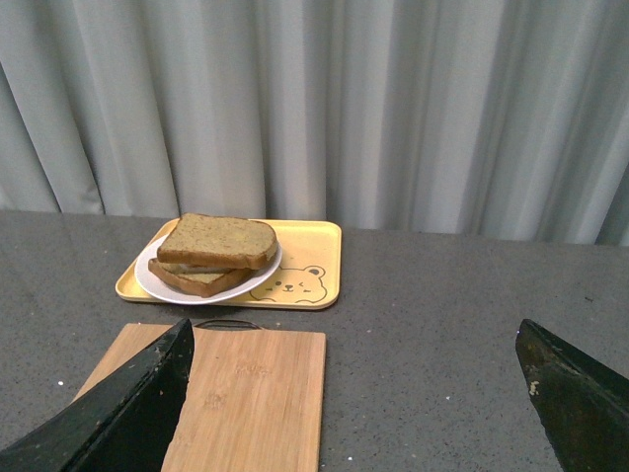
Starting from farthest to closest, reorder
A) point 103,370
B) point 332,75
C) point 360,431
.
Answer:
point 332,75 > point 103,370 > point 360,431

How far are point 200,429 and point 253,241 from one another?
9.92 inches

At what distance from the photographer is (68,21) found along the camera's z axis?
1.925ft

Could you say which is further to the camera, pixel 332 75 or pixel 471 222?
pixel 471 222

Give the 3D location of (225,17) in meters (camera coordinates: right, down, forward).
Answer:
(-0.125, -0.307, 0.551)

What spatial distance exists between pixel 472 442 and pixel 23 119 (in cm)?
80.9

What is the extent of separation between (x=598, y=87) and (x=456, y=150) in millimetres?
216

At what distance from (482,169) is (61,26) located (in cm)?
70.0

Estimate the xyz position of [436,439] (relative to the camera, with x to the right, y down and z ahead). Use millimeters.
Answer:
(113, 189, 359)

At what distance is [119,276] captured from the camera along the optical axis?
1.922ft

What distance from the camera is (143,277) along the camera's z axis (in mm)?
538

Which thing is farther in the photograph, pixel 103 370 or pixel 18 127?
pixel 18 127

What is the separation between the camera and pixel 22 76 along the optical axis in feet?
1.997

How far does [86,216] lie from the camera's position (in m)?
0.750

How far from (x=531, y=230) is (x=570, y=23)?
323 mm

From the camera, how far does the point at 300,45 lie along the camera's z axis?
570 mm

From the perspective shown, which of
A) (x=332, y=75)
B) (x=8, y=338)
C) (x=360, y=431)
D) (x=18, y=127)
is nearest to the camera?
(x=360, y=431)

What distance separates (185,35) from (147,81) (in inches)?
3.93

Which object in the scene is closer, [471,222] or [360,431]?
[360,431]

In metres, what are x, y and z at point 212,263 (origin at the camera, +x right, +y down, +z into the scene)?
(-0.133, 0.035, 0.514)

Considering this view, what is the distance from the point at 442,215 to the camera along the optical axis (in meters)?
0.700

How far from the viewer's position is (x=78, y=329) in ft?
1.603

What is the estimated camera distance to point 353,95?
24.93 inches
